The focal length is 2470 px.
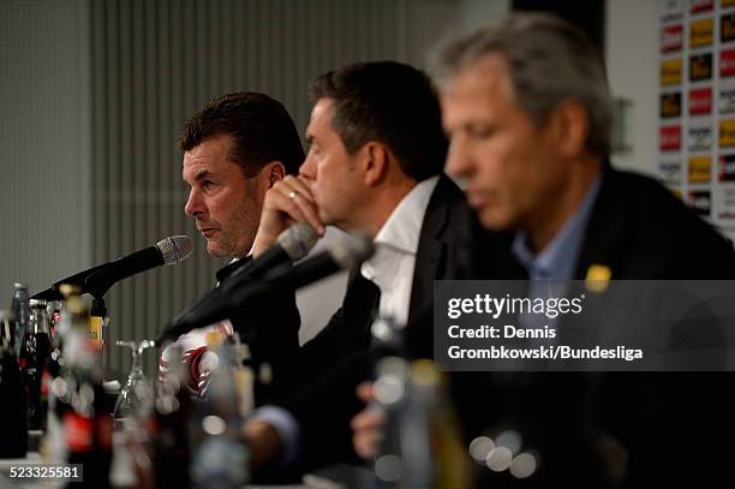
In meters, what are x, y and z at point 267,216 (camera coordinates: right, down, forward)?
(-0.20, -0.06, 5.02)

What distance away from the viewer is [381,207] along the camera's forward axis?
457 centimetres

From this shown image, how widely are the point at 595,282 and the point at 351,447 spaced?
40 cm

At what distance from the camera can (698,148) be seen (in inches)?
407

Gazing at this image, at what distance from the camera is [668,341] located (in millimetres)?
3127

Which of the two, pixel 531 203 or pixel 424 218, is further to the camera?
pixel 424 218

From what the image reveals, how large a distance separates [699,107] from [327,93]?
5.81 metres

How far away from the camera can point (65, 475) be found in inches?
129

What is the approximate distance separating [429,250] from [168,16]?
8.82 meters

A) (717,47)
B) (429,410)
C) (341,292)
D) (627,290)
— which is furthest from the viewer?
(717,47)

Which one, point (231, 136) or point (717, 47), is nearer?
point (231, 136)

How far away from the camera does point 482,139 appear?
10.5 ft

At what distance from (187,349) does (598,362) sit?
225 centimetres

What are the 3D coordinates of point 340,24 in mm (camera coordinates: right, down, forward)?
(-148, -1204, 13531)

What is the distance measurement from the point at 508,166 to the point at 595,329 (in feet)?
0.87

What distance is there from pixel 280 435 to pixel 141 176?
1002 centimetres

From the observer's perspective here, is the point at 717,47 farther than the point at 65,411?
Yes

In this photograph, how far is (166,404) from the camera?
3375 millimetres

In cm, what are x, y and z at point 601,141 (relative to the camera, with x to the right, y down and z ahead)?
(31, -14, 328)

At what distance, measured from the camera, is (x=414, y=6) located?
13.7m

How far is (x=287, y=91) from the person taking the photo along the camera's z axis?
13.4m

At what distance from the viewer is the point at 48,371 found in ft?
14.2

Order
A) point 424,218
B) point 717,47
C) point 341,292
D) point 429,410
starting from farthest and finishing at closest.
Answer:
point 717,47 → point 341,292 → point 424,218 → point 429,410
